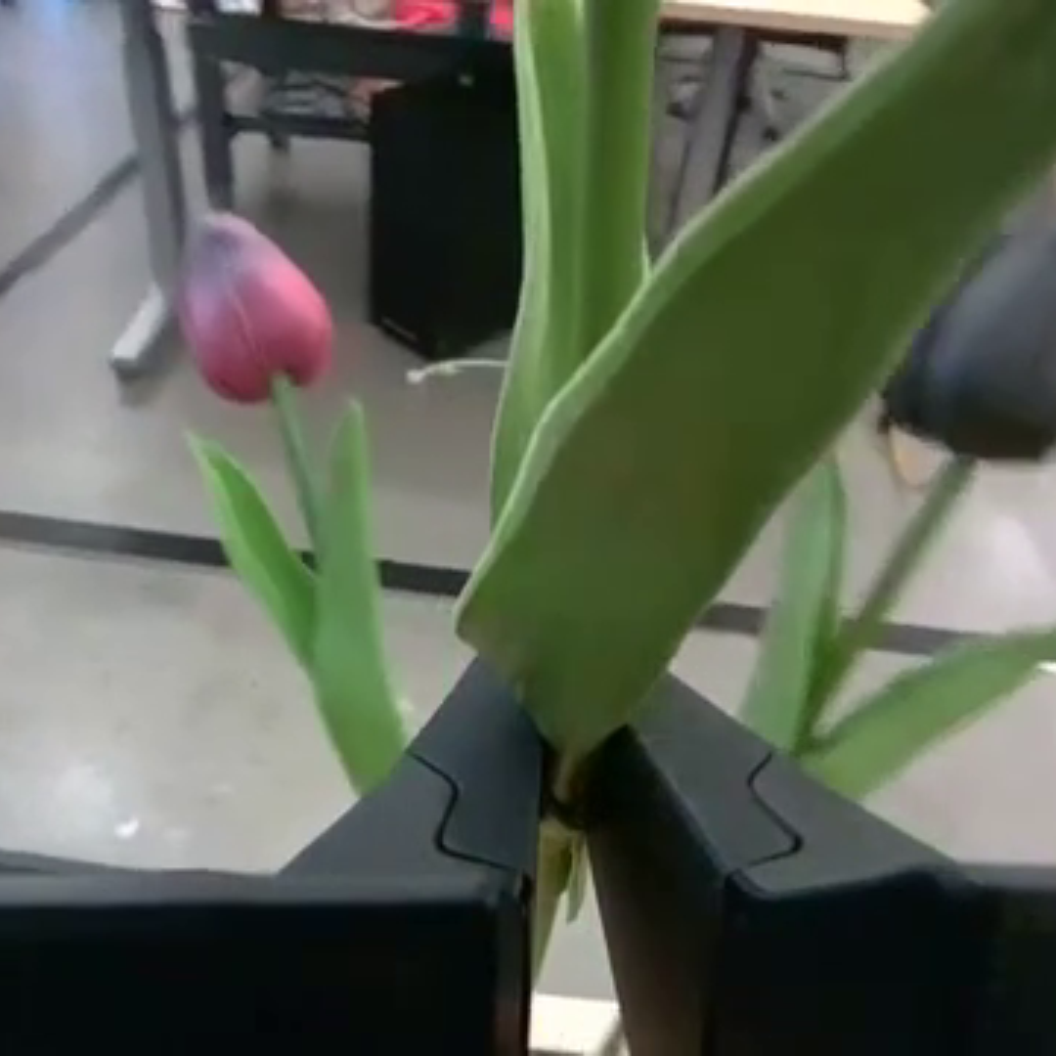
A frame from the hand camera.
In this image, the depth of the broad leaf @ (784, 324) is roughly 7.6 cm.
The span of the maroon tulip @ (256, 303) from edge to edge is 3.2 cm.
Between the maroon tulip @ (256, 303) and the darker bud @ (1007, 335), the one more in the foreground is the darker bud.
